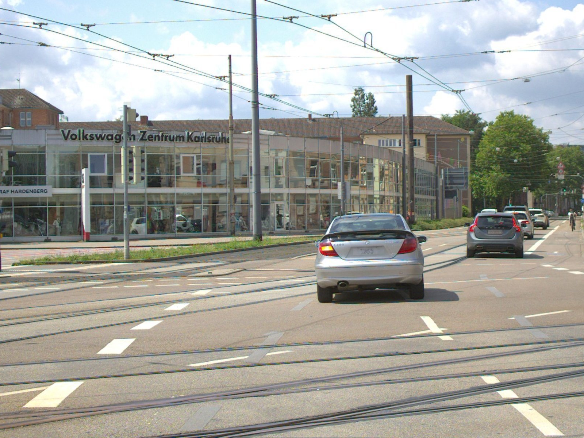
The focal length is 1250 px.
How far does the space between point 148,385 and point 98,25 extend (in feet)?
59.8

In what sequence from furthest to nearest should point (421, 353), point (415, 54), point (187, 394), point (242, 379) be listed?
point (415, 54)
point (421, 353)
point (242, 379)
point (187, 394)

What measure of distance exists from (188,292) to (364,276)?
5008 mm

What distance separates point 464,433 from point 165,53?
25.9m

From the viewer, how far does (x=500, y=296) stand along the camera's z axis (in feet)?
64.5

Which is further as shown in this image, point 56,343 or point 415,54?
point 415,54

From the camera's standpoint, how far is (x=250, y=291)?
22951 millimetres

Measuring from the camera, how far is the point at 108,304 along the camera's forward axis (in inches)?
794

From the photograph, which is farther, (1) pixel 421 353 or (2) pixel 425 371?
(1) pixel 421 353

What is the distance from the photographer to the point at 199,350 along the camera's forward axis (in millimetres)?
13354

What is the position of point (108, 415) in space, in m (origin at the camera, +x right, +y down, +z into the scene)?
(-1.32, 1.40, 9.03)

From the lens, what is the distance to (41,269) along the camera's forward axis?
31.6m

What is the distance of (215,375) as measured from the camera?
1098 centimetres

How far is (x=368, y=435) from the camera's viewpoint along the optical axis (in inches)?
315

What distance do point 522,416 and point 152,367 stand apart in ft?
14.3

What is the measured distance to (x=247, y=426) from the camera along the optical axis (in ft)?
27.9

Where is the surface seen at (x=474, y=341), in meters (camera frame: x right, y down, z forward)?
(1.99, 1.33, 13.65)

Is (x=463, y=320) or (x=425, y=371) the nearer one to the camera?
(x=425, y=371)

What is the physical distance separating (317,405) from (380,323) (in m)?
6.58

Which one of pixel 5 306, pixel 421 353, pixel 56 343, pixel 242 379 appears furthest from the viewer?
pixel 5 306

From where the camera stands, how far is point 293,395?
32.2ft

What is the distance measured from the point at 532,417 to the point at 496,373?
2.56 meters

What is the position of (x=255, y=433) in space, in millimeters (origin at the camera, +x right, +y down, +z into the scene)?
(-246, 1422, 8377)
